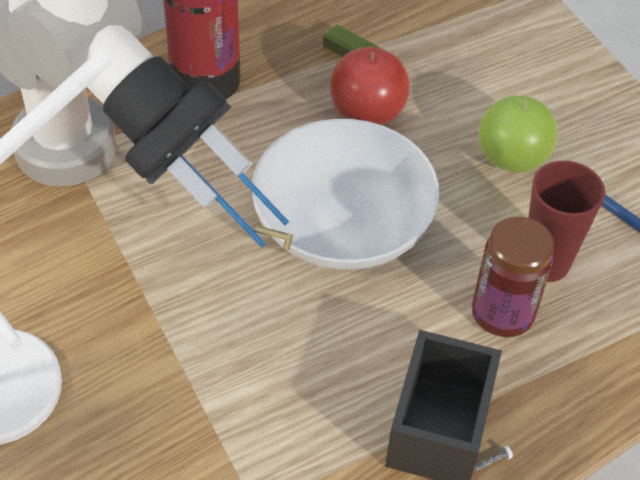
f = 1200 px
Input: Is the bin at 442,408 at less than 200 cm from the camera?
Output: Yes
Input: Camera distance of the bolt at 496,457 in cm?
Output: 103.4 cm
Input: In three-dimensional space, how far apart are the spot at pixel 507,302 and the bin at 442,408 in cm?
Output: 11.1 cm
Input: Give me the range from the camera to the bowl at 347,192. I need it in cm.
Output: 121.6 cm
